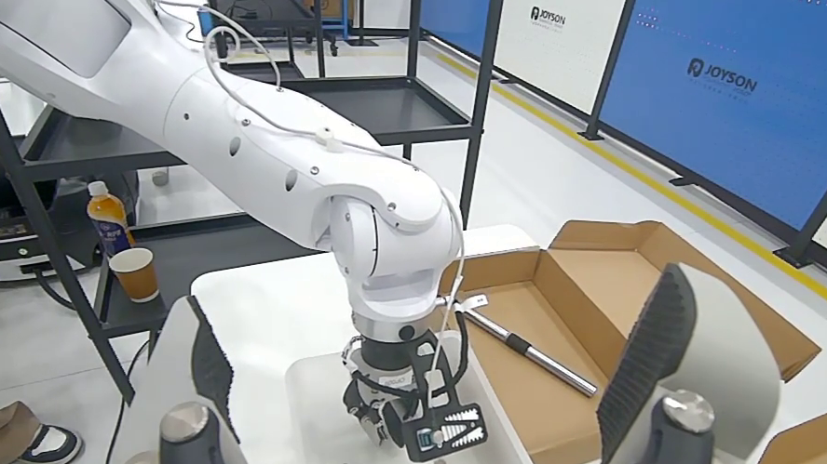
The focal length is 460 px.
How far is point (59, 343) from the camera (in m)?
1.089
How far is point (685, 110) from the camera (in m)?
2.090
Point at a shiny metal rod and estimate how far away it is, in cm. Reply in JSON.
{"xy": [485, 324], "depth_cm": 62.2}
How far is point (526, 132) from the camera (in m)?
2.570
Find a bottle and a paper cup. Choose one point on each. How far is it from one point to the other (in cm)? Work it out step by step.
Bottle: at (105, 208), depth: about 79.1 cm
Paper cup: at (134, 266), depth: about 77.3 cm
Offset in the image plane: about 12.4 cm
Depth offset = 79.1 - 77.3 = 1.8 cm
Total distance = sqrt(offset in the image plane^2 + depth offset^2) = sqrt(12.4^2 + 1.8^2) = 12.5 cm
